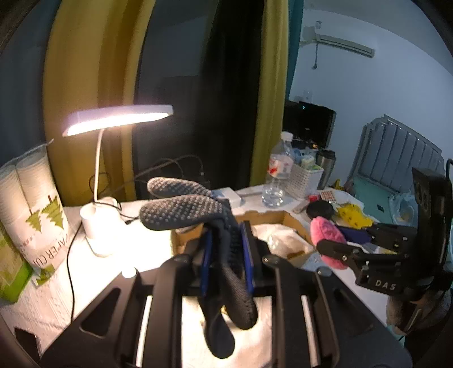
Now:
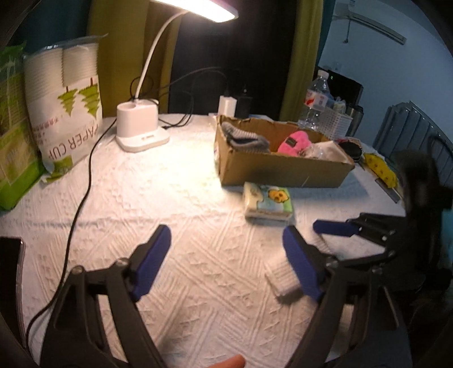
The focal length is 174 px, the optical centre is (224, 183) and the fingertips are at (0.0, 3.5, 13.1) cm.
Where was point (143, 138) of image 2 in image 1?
[108, 241]
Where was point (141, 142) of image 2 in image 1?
[107, 244]
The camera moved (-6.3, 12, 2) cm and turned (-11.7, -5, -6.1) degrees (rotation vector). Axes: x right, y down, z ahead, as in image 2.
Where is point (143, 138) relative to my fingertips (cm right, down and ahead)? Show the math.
Same point in image 1: (108, 241)
Lens distortion: too large to triangulate
Depth by eye ≈ 30.1 cm
Right of the camera ≈ -15.7 cm
Down from the camera ≈ -8.6 cm
From the fingertips = (right, down, depth) - fingertips = (-15.7, -8.6, 30.1) - (0.0, 3.5, 13.1) = (-15.7, -12.1, 17.0) cm
Is that point where the fingertips would close? no
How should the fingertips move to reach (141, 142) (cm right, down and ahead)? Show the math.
Same point in image 1: (107, 244)
Lens distortion: too large to triangulate
Depth by eye ≈ 29.1 cm
Right of the camera ≈ -15.4 cm
Down from the camera ≈ -7.6 cm
From the fingertips = (right, down, depth) - fingertips = (-15.4, -7.6, 29.1) - (0.0, 3.5, 13.1) = (-15.4, -11.1, 16.0) cm
Is that point where the fingertips would close? no
